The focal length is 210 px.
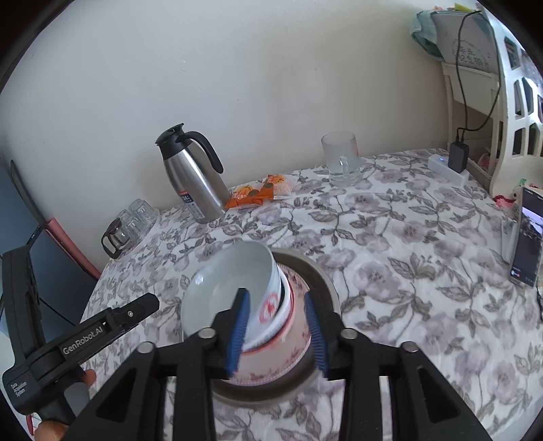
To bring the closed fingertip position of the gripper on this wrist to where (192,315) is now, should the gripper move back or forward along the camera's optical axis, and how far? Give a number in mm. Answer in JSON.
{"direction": "forward", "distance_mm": 62}

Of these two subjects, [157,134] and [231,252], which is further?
[157,134]

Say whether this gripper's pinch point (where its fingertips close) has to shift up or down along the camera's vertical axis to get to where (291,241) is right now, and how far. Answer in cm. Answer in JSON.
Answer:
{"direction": "up", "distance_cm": 3.1}

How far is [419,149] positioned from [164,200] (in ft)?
3.024

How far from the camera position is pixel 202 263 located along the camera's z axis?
450 mm

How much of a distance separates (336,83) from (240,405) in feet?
2.233

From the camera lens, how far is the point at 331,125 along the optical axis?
0.515 metres

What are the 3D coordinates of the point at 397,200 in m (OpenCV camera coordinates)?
(0.252, -0.080, 0.371)

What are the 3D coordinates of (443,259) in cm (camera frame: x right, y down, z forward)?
(27.3, 3.3, 25.6)

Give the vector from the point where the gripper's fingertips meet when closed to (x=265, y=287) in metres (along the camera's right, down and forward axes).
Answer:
(-0.008, 0.001, 0.029)

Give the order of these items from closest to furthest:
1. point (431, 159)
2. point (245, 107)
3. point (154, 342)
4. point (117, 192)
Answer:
1. point (154, 342)
2. point (431, 159)
3. point (245, 107)
4. point (117, 192)

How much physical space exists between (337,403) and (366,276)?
0.190 meters

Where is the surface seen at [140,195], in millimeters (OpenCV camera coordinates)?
(-558, -182, 722)

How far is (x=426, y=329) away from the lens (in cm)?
20.6

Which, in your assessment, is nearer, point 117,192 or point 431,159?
point 431,159

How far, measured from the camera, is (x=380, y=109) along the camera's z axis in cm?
45.4

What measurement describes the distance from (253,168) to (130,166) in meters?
0.492

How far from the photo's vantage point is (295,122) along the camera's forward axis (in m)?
0.520

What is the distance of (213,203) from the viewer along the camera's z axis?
531mm

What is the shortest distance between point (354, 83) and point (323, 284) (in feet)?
1.716

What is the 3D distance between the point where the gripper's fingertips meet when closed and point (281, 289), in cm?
6.0

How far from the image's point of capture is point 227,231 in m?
0.485

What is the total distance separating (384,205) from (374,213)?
1.23 inches

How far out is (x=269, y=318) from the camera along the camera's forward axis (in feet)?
0.537

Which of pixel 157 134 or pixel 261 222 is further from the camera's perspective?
pixel 157 134

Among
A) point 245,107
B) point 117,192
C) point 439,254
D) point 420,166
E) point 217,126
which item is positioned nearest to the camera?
point 439,254

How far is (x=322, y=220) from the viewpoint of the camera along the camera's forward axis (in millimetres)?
406
